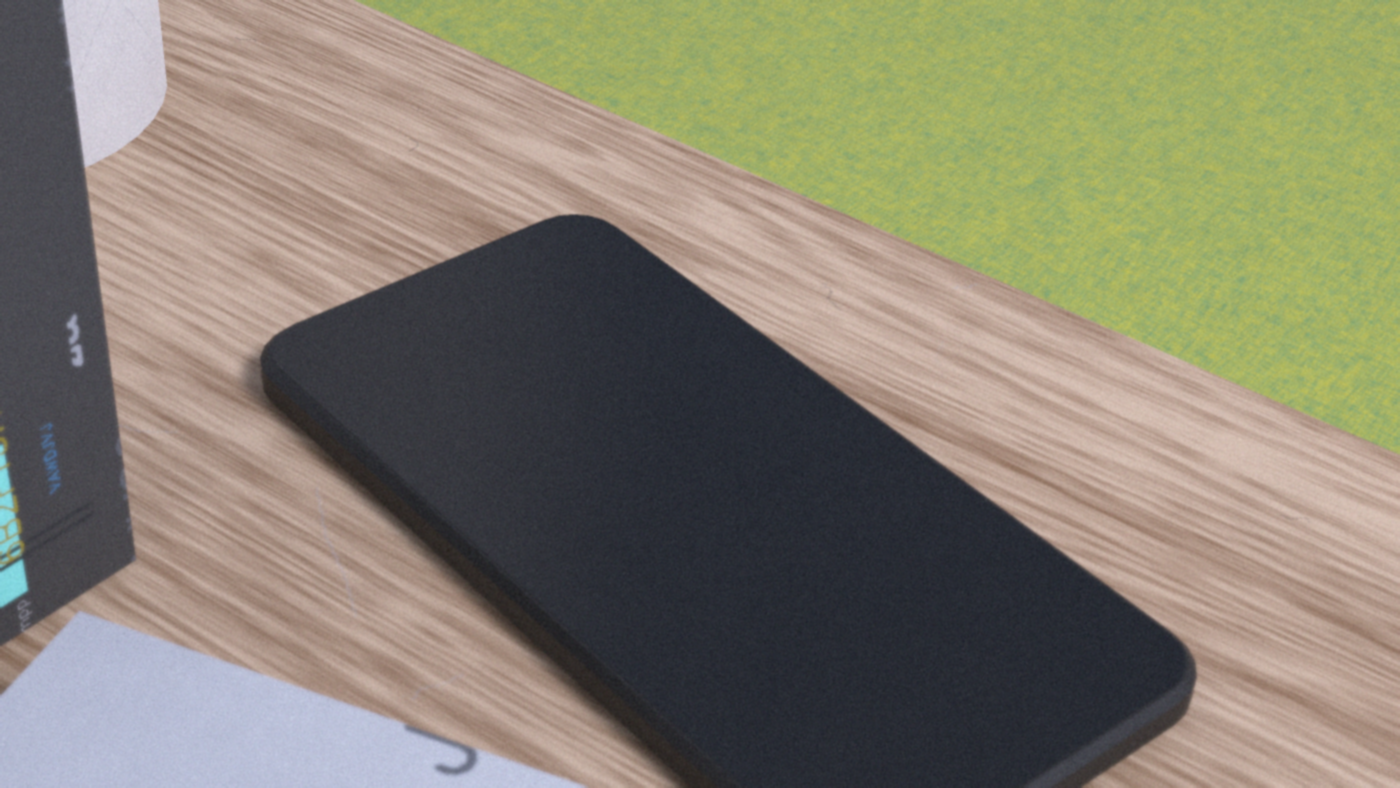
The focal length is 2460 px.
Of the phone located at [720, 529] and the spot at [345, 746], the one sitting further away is the phone located at [720, 529].
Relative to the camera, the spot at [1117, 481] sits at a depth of 423 millimeters.
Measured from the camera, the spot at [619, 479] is 405 millimeters away.
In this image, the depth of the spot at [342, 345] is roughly 430 millimeters.
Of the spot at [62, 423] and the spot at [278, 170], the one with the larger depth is the spot at [278, 170].
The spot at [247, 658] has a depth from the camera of 380 millimeters.
